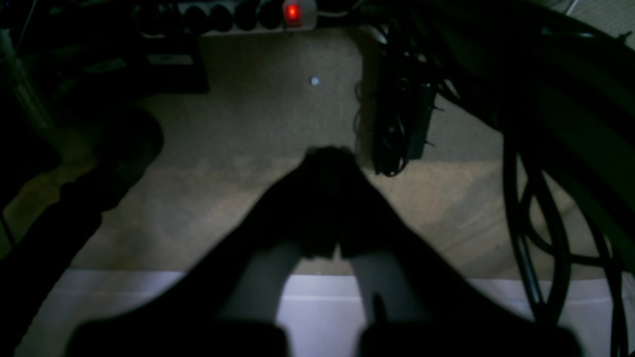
Which one is more in the foreground, the spot at (465, 207) or the spot at (404, 134)?
A. the spot at (404, 134)
B. the spot at (465, 207)
-> A.
What is the depth value of the spot at (188, 166)?
A. 16.2 in
B. 31.8 in
C. 62.4 in
D. 122.3 in
-> B.
The spot at (177, 230) — depth?
A. 58.1 in
B. 85.8 in
C. 39.4 in
D. 26.7 in
-> C.
How far is the spot at (333, 285) from me, looking through this camera?
A. 73.7 in
B. 44.3 in
C. 204.3 in
D. 122.7 in
-> B.
Give the 3D distance separating the spot at (102, 65) and the spot at (465, 207).
A. 185.7 in
B. 112.9 in
C. 68.6 in
D. 41.7 in
-> D.
Range to the spot at (102, 65)?
A. 48.3 in
B. 33.3 in
C. 15.9 in
D. 23.0 in
-> D.
